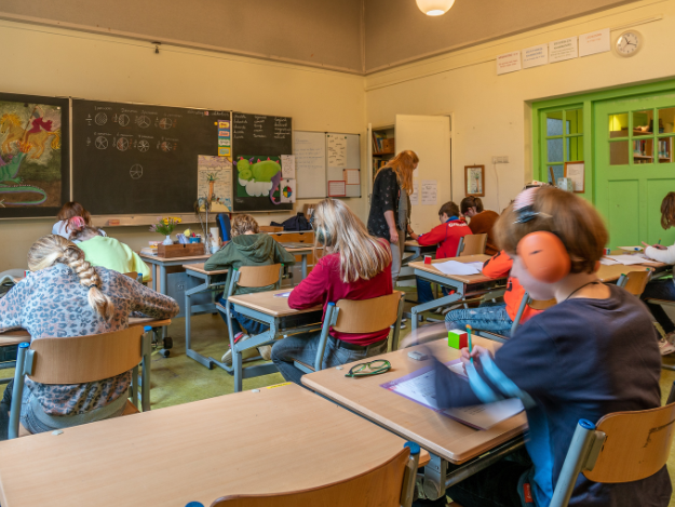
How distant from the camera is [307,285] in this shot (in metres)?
2.70

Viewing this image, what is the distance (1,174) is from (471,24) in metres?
4.93

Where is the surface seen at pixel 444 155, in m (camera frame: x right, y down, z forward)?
(1.19, -1.10, 6.80)

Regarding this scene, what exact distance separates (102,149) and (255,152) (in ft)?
5.77

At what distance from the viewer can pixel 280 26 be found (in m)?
7.05

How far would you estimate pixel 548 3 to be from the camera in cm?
584

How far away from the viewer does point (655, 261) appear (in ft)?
13.7

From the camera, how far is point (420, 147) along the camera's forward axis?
22.0 ft

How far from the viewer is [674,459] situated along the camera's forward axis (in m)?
2.64

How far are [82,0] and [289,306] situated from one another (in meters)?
4.55

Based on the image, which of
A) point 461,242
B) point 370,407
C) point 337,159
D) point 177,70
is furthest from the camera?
point 337,159

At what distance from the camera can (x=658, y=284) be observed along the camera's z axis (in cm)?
421

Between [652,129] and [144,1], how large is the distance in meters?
5.01

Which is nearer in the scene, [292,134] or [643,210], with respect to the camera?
[643,210]

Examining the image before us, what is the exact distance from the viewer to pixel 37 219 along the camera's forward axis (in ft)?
17.7

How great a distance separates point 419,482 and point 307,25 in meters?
6.86

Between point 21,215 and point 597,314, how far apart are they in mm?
5361

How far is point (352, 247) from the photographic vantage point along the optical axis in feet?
8.63

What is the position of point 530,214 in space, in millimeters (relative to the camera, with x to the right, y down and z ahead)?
(432, -86, 1363)

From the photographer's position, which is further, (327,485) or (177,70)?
(177,70)

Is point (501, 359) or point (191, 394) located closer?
point (501, 359)

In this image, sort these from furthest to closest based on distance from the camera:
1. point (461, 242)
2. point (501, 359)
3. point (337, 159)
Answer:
point (337, 159) → point (461, 242) → point (501, 359)

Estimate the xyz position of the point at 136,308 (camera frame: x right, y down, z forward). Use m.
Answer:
(-0.73, 0.20, 2.11)
